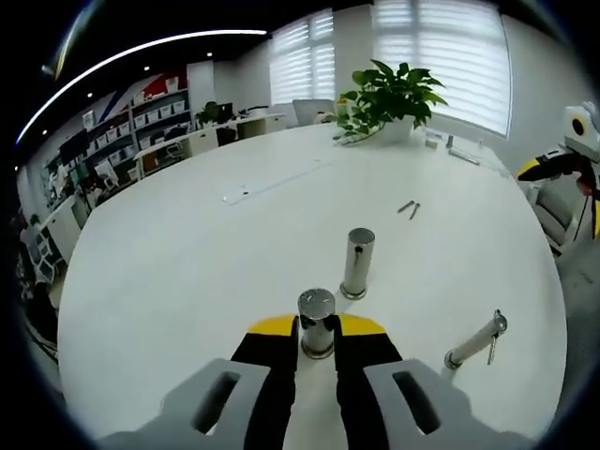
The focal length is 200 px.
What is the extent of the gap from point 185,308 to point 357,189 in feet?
1.049

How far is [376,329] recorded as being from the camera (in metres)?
0.084

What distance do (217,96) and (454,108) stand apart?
515.2cm

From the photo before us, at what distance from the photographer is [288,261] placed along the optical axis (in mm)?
212

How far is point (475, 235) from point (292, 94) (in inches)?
151.07

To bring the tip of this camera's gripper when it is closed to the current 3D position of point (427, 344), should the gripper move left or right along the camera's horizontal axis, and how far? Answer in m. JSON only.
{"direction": "right", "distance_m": 0.092}

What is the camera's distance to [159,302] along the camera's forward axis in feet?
0.518

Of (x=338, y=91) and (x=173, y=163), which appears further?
(x=173, y=163)

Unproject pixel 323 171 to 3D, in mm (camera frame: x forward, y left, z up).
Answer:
(430, -26, 129)

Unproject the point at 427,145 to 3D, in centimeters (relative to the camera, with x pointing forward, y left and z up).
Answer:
(73.9, -52.2, 37.8)

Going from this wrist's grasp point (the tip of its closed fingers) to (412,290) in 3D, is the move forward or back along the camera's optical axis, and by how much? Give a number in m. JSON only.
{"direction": "forward", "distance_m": 0.055}

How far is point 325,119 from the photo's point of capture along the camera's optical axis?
1.391 metres

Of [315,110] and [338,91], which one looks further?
[338,91]

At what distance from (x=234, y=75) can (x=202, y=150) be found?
3653mm

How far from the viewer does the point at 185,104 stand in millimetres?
3360

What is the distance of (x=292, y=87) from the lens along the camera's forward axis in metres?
2.993

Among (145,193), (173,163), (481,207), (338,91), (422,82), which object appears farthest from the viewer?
(173,163)

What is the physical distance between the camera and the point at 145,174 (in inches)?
122.97

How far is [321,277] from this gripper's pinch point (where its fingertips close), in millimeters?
77

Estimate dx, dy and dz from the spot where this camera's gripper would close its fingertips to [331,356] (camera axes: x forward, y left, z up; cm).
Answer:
(1.1, -1.1, -3.8)

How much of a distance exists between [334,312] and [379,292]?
8.6 cm

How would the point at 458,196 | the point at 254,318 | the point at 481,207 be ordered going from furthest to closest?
1. the point at 458,196
2. the point at 481,207
3. the point at 254,318

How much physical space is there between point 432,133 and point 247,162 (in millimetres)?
1188

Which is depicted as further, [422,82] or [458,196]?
[422,82]

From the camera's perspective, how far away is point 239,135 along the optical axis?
339.1cm

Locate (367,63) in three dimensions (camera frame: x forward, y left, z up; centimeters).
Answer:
(185.7, -71.6, 217.1)

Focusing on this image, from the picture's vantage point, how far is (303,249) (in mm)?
225
